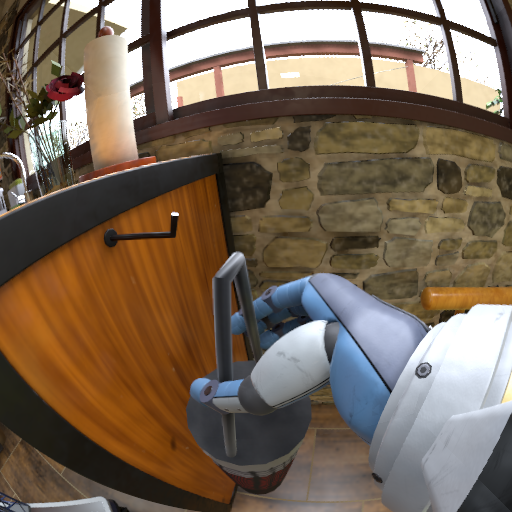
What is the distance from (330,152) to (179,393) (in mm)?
492

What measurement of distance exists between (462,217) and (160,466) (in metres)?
0.743

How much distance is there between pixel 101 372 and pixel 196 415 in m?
0.098

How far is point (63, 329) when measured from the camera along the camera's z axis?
0.133 meters

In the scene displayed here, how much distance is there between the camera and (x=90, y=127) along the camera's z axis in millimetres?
305

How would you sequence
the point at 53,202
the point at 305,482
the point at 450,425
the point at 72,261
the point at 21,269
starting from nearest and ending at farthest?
the point at 450,425
the point at 21,269
the point at 53,202
the point at 72,261
the point at 305,482

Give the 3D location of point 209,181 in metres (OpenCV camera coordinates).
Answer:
(-0.085, -0.136, 0.404)

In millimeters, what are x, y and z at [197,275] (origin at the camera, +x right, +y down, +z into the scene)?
(-94, 31, 367)

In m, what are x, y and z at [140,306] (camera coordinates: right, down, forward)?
(-0.127, 0.056, 0.231)

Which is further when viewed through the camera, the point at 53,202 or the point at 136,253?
the point at 136,253

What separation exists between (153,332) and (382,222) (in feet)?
1.532

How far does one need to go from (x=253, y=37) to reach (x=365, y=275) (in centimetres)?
60.4

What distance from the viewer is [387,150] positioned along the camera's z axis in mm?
373

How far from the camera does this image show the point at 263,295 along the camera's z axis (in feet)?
0.499

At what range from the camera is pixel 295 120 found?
0.389 metres

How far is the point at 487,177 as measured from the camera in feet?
1.048

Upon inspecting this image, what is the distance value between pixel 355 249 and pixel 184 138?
1.485 feet

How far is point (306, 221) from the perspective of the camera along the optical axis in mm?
478

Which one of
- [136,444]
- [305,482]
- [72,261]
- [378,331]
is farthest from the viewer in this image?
[305,482]

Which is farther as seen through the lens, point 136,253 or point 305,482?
point 305,482

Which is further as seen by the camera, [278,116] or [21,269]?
[278,116]

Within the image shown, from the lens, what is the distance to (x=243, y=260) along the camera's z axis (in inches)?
4.43

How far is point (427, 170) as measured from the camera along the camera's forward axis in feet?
1.195
